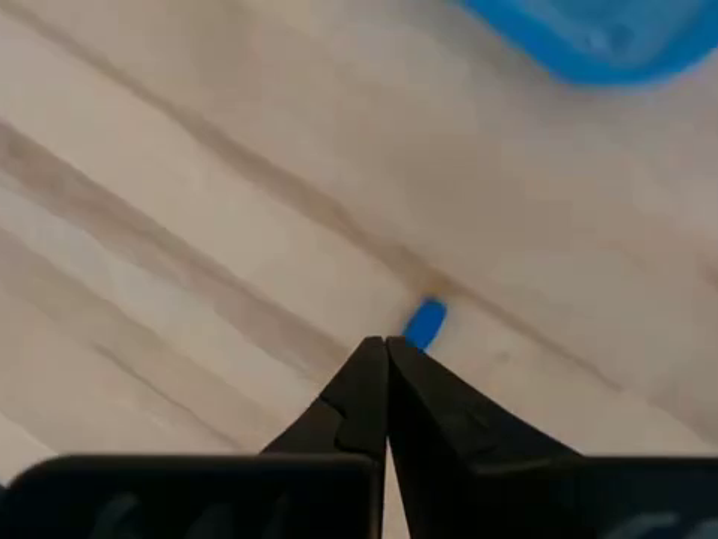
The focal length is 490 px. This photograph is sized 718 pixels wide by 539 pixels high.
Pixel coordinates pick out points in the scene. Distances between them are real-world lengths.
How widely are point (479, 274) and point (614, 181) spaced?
0.053 metres

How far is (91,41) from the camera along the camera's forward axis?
18.6cm

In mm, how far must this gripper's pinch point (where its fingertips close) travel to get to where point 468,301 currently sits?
82

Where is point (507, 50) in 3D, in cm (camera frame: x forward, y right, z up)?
(16.0, 4.8, 7.2)

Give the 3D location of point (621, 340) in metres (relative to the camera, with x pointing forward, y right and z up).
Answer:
(0.176, 0.093, -0.025)

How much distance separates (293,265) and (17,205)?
13.3 centimetres

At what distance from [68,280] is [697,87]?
0.253 m

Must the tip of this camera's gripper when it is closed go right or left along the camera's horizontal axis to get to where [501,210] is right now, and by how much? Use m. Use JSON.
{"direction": "right", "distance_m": 0.045}

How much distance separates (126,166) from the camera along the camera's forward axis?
19.6 centimetres

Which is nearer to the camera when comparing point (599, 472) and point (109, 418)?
point (599, 472)

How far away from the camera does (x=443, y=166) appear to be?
0.173 metres

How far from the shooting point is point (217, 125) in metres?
0.184

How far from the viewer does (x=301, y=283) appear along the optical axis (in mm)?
194

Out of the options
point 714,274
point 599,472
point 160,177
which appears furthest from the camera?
point 160,177

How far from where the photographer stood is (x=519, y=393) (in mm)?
188

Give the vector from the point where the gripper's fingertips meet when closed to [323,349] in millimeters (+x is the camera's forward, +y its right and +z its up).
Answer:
(89, -20, -14)

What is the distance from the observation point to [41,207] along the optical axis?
0.683 feet

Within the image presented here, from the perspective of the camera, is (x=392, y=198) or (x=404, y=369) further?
(x=392, y=198)

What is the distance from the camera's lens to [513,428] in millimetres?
64

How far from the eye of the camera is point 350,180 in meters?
0.180

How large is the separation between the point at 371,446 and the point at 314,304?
13.6 cm

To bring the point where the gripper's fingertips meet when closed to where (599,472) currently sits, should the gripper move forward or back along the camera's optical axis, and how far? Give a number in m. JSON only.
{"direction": "back", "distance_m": 0.075}

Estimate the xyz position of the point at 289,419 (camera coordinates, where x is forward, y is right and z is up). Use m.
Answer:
(0.210, -0.031, -0.066)

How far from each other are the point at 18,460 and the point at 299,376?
0.569 ft

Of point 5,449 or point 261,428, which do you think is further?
point 5,449

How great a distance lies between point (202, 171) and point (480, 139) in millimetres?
106

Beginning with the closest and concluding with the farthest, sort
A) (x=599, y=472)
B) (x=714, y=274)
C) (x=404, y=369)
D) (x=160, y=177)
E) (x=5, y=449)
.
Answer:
(x=599, y=472), (x=404, y=369), (x=714, y=274), (x=160, y=177), (x=5, y=449)
